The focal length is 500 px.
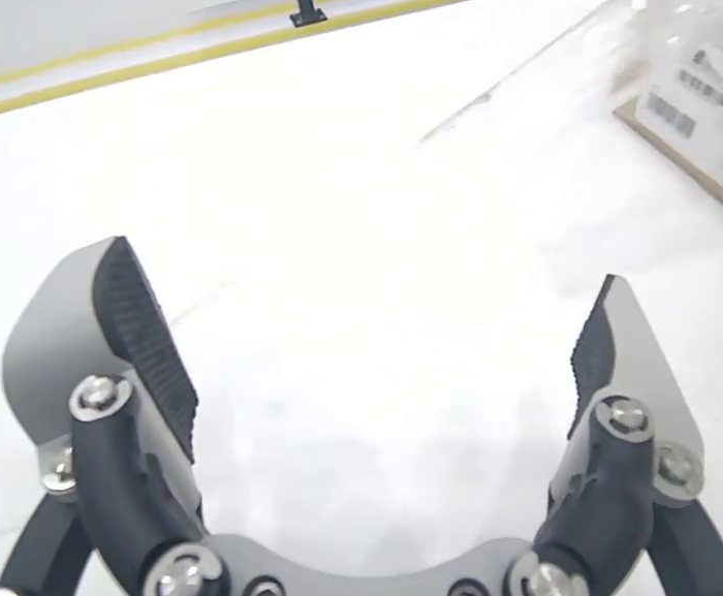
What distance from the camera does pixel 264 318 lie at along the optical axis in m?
0.21

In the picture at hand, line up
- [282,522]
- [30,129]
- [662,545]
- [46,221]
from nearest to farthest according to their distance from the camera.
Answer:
1. [662,545]
2. [282,522]
3. [46,221]
4. [30,129]

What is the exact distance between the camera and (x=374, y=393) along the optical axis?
18.6cm

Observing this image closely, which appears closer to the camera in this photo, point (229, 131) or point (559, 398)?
point (559, 398)

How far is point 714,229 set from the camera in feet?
0.69

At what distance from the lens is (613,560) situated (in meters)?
0.07

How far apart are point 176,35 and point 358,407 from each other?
2089 millimetres

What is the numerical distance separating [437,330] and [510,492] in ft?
0.21

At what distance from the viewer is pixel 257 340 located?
0.680 feet

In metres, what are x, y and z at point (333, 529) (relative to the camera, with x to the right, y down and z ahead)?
(-0.009, 0.072, 0.158)

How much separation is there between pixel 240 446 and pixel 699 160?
0.24 meters

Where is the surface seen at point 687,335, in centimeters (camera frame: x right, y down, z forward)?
(12.1, 1.4, 18.2)

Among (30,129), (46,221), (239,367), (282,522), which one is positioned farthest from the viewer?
(30,129)

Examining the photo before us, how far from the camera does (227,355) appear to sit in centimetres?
20.4

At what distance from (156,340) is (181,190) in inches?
7.87

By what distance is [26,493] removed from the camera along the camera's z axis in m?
0.18

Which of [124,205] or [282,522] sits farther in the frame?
[124,205]

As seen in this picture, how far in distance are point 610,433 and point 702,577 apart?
0.02 metres

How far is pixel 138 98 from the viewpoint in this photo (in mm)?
357

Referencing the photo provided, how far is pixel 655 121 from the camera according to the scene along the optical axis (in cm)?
24.2

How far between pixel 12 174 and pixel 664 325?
37.5cm

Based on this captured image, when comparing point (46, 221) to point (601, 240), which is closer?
point (601, 240)

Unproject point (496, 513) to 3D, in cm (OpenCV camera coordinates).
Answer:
(4.1, 6.6, 15.4)
